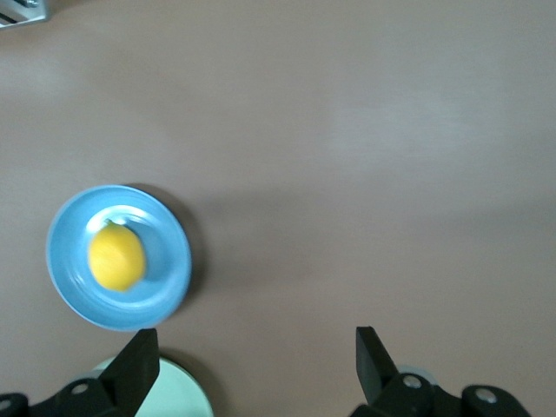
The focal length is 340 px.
If you faced the camera, which of your ears, left or right, would be nearer to the lemon?
Right
Which side of the frame, left or right, holds the blue plate seen at (165, 295)?
Left
